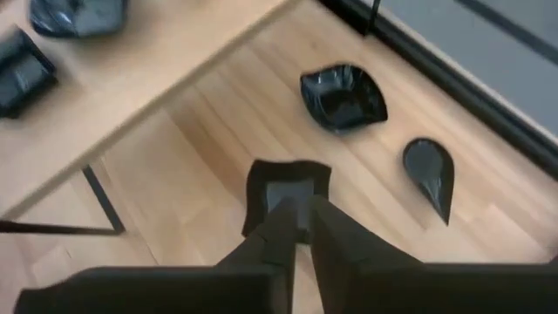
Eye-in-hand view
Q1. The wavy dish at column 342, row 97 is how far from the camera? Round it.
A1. 33 cm

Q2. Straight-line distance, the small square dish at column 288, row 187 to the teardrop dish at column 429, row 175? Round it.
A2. 15 cm

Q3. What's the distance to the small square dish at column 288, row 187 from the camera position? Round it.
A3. 32 cm

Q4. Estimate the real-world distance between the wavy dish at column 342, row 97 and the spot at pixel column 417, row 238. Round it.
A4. 17 cm

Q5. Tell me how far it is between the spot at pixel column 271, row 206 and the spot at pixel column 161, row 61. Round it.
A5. 18 cm

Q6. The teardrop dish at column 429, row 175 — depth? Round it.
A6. 30 cm

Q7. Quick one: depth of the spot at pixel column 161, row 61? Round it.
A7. 22 cm

